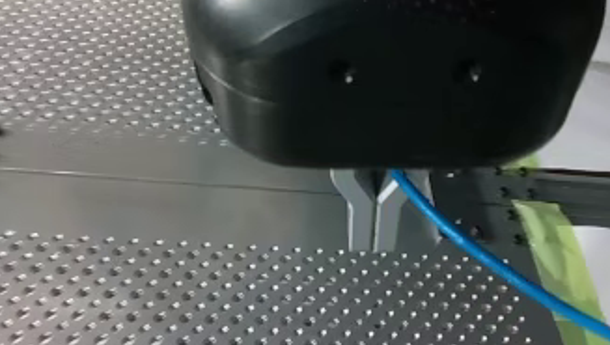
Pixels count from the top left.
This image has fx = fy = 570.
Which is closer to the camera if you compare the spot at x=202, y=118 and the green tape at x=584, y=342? the green tape at x=584, y=342
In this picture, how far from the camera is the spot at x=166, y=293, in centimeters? 46 centimeters
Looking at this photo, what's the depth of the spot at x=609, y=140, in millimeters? 664 millimeters
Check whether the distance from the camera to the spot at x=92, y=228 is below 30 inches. yes
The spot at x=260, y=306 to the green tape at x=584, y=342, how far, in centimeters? 29 centimeters
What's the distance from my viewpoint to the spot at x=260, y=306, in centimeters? 46 centimeters
